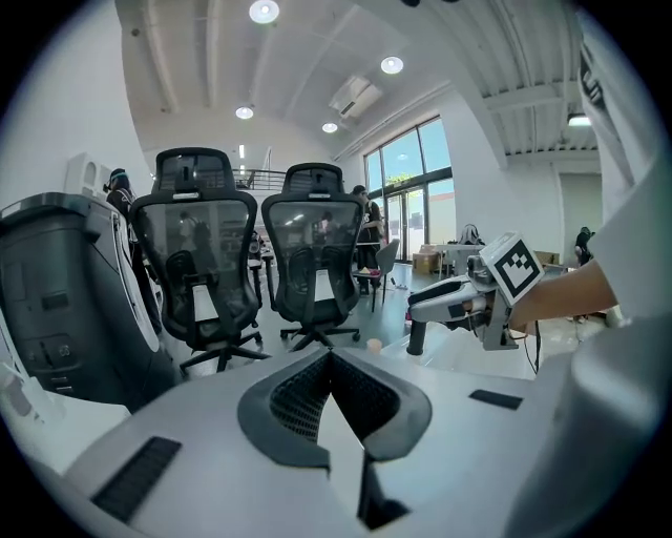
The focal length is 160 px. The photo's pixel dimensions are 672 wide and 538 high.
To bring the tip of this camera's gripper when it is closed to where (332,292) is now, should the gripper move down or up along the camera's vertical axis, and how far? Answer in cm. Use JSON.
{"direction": "down", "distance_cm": 6.7}

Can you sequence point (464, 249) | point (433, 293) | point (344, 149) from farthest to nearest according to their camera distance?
point (344, 149) > point (464, 249) > point (433, 293)

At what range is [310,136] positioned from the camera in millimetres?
4752

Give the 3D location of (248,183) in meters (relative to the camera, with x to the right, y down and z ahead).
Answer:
(-2.734, -2.790, 4.410)

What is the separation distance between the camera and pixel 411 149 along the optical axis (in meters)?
3.767

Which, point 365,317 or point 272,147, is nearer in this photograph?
point 365,317

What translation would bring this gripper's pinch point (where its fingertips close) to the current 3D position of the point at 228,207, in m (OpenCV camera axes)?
(-0.406, -0.289, 0.408)

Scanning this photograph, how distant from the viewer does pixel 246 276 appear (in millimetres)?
709

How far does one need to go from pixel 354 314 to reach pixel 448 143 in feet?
14.277

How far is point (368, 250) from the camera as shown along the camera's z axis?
2165 millimetres

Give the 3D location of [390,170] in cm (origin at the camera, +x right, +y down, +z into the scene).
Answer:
(189.2, -325.5, 456.0)

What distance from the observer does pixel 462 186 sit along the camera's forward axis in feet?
8.774

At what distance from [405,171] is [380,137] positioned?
4.819ft

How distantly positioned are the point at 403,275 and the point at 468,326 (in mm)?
3343

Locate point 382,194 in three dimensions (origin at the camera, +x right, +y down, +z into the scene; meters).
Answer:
(1.708, -2.543, 4.979)

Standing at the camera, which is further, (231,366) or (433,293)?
(231,366)

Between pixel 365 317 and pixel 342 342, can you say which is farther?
pixel 365 317

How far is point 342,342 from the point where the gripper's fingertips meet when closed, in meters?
1.187

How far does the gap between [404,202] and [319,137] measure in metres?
3.983

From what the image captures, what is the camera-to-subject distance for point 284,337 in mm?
1255

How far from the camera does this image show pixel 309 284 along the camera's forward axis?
0.780 meters

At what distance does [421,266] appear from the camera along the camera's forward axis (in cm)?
351.3

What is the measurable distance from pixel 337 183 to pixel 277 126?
5.915 meters

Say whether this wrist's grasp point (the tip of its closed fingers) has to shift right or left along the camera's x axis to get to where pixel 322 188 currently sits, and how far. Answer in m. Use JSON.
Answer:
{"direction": "left", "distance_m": 0.051}

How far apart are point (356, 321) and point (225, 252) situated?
129.3 centimetres

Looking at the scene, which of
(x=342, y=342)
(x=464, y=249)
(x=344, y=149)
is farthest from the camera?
(x=344, y=149)

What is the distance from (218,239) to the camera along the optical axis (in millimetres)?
556
